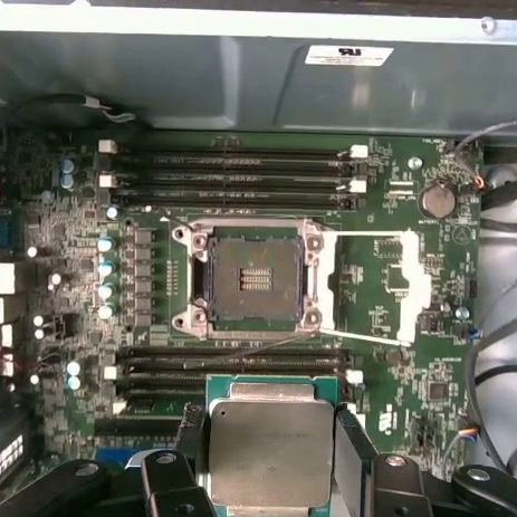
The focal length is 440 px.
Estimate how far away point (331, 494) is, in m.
0.15
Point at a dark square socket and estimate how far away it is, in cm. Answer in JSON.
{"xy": [251, 280], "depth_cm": 27.9}
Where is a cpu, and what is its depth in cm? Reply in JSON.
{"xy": [269, 447], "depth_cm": 15.1}
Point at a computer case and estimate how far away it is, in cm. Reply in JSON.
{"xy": [228, 78], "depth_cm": 19.2}
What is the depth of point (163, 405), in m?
0.28
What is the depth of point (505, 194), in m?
0.29
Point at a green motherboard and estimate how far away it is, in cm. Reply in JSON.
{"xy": [417, 367], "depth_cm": 28.9}
